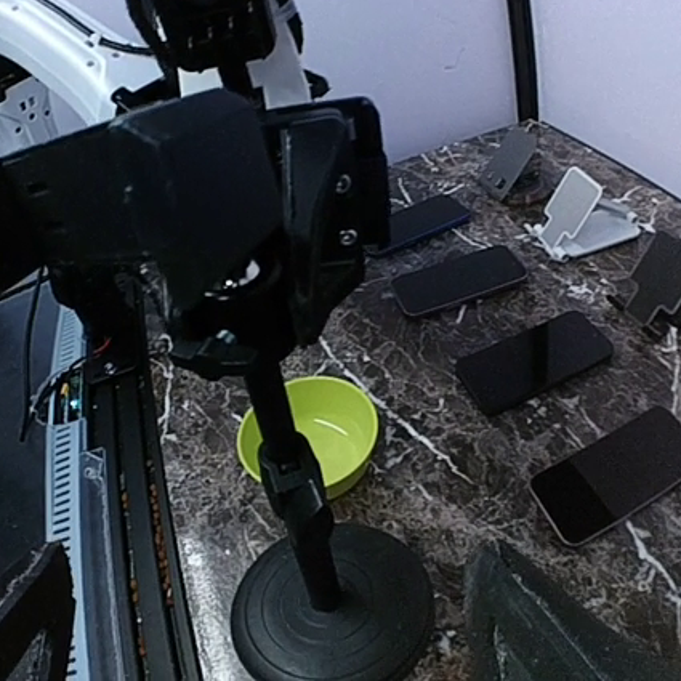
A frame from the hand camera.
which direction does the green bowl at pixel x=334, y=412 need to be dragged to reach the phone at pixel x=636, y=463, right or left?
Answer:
right
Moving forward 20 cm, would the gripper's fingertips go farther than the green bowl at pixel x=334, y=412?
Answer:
no
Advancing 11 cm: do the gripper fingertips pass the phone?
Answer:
no
